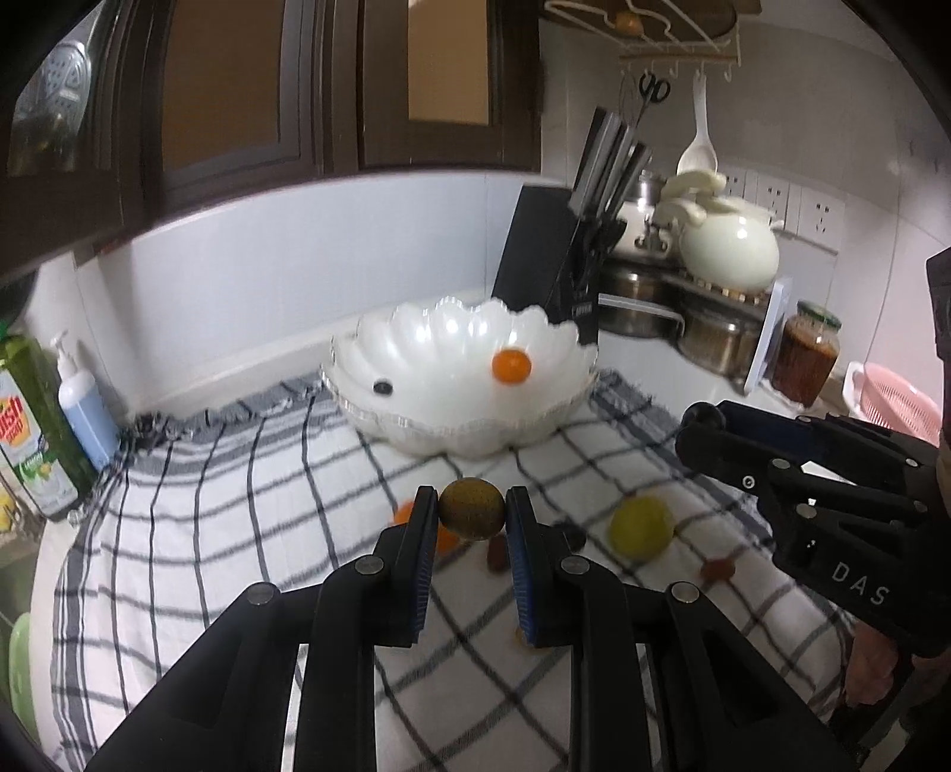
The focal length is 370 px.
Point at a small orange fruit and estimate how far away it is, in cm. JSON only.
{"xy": [512, 366], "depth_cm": 41.1}
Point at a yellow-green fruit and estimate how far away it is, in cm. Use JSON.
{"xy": [642, 526], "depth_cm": 22.0}
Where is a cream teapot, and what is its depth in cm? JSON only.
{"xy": [729, 253], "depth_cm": 35.4}
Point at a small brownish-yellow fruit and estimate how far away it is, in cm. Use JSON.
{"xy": [473, 509], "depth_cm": 11.3}
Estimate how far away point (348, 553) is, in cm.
24.4
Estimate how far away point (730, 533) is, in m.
0.24
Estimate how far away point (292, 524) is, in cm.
26.4
